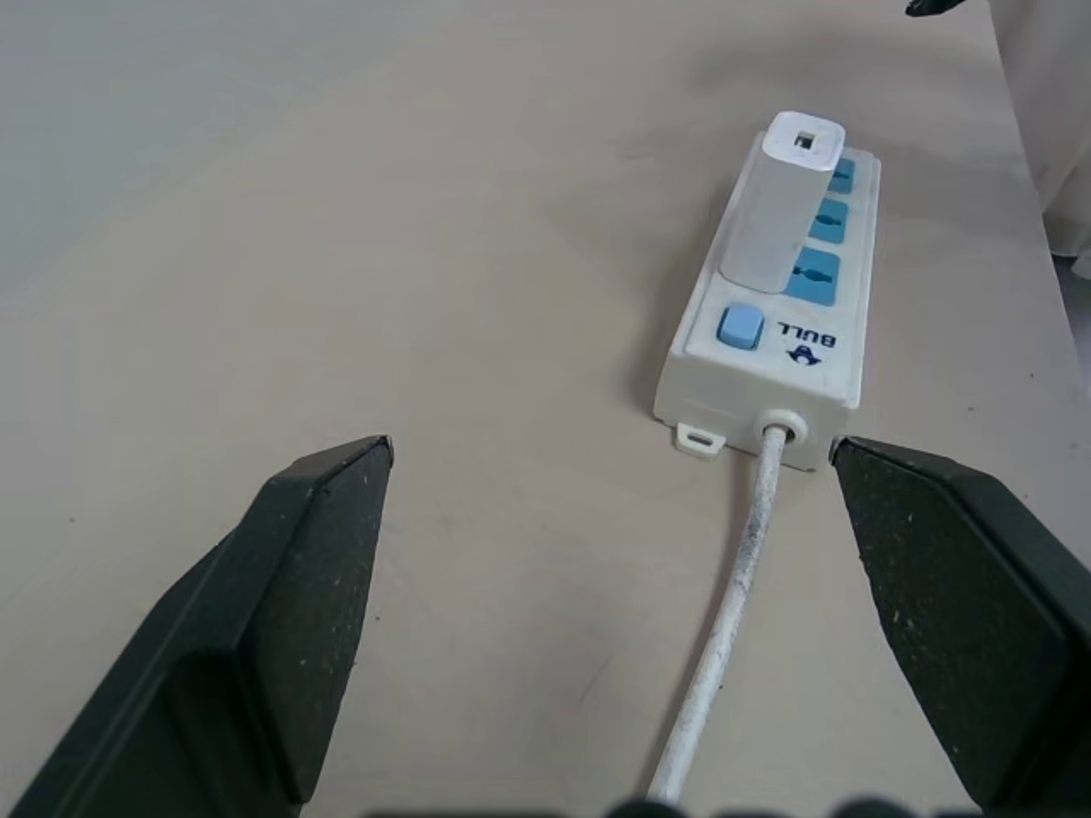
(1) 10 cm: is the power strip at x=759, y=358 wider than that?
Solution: no
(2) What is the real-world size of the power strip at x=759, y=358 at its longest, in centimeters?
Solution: 8.5 cm
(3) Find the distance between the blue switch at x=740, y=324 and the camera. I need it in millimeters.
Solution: 206 mm
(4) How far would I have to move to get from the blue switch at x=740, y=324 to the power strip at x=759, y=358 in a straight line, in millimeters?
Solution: 12 mm
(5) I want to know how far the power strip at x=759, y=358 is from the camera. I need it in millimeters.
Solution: 201 mm
